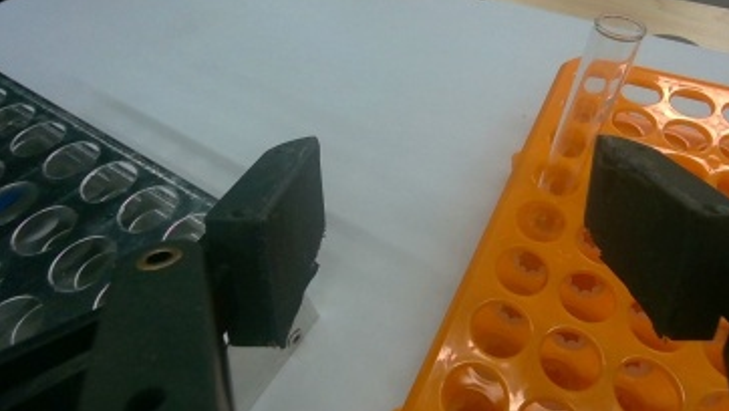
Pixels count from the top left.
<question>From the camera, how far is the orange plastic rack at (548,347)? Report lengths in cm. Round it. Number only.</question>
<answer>14</answer>
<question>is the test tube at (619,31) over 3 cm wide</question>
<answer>no</answer>
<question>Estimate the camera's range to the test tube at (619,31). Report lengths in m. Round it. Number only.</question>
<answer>0.13</answer>
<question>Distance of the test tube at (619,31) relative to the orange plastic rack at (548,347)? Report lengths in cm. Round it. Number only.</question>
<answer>10</answer>
